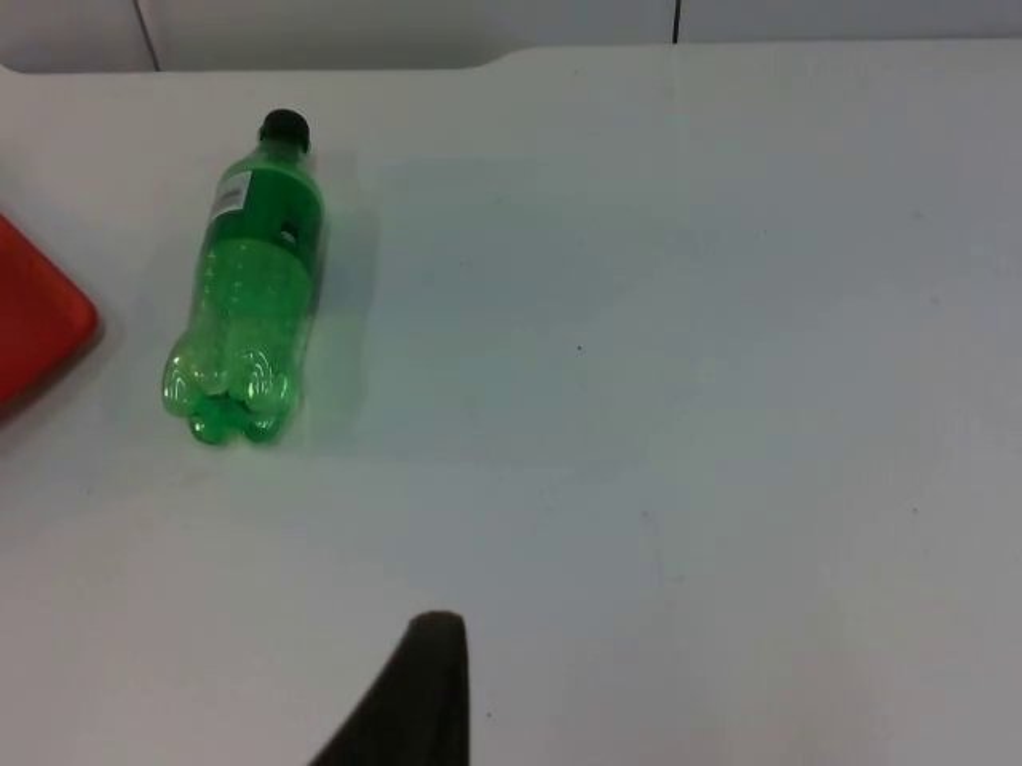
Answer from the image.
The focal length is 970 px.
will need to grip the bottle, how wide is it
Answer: I'd put it at 2.3 in.
